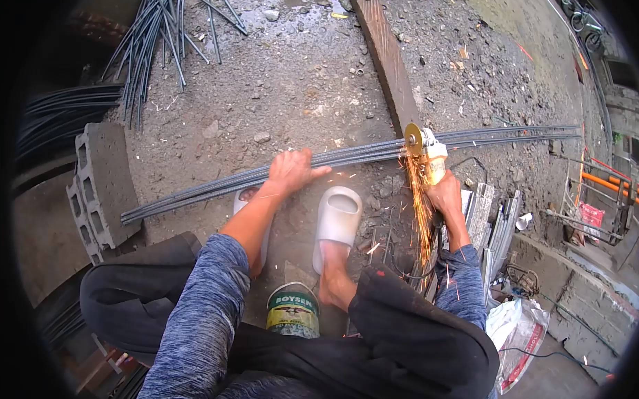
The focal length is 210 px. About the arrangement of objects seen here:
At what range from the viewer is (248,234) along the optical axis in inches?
13.03

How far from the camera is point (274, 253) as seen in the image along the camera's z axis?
0.628 m

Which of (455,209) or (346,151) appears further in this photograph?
(346,151)

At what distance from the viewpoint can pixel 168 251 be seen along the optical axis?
301 millimetres

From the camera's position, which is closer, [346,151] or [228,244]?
[228,244]

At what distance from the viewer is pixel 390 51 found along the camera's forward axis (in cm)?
46.2

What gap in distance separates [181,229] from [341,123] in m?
0.600

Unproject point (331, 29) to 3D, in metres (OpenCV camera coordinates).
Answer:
(0.024, -0.512, 0.488)

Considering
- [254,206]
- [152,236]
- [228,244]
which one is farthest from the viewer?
[152,236]

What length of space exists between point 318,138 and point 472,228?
0.601 m

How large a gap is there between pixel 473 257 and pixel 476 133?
1.710 feet

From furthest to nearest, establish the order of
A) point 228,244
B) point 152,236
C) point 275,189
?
1. point 152,236
2. point 275,189
3. point 228,244

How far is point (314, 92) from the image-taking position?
1.756 ft

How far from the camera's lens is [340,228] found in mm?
564

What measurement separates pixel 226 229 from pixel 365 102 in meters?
0.478

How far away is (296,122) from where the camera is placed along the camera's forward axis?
551mm

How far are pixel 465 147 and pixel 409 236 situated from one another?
1.270 ft

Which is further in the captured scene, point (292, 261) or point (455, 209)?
point (292, 261)

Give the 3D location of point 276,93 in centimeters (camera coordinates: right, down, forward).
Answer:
(-12.4, -29.3, 53.2)

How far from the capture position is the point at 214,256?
26.3cm

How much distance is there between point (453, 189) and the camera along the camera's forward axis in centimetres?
43.4

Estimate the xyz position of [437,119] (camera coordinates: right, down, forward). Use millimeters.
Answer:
(384, -267, 586)

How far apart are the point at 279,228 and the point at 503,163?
92.7cm
